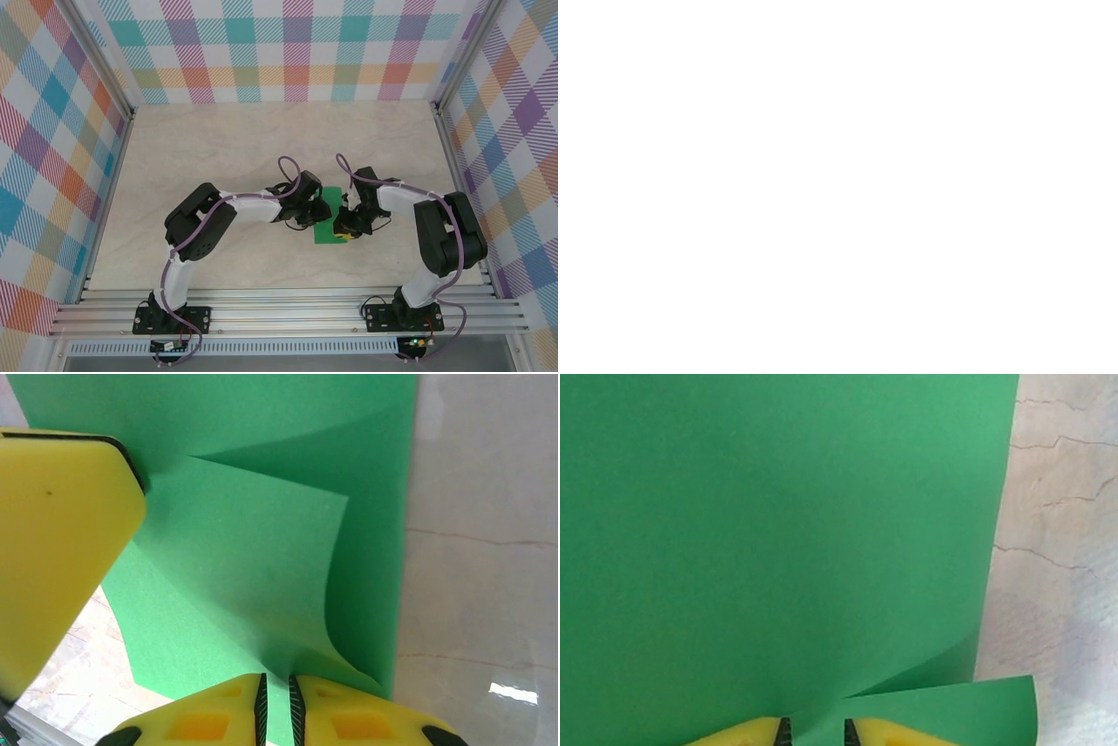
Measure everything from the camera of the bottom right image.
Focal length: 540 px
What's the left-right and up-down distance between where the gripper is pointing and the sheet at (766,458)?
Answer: Left by 0.8 centimeters, then up by 4.9 centimeters.
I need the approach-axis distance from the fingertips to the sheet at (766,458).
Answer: 0.8 centimeters.
